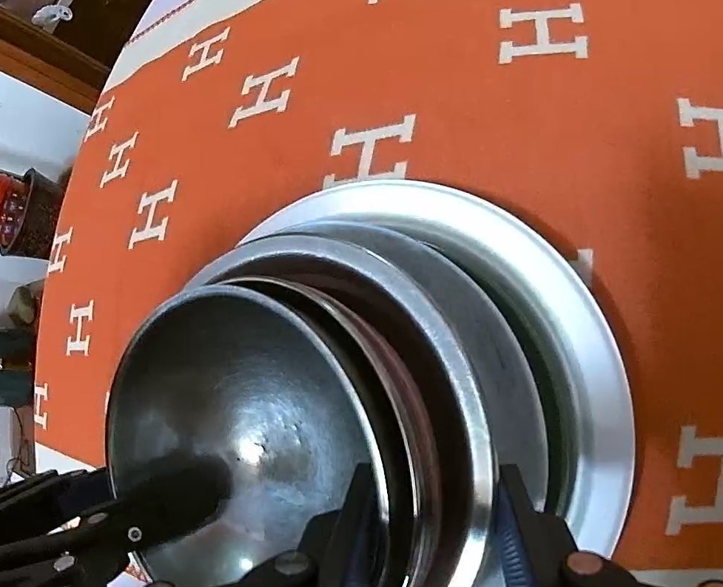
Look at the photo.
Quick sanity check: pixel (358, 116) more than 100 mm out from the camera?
Yes
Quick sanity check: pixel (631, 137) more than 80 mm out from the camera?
Yes
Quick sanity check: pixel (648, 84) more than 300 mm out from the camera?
No
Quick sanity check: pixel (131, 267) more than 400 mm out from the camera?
No
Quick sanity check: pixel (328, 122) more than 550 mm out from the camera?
No
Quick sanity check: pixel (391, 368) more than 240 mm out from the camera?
No
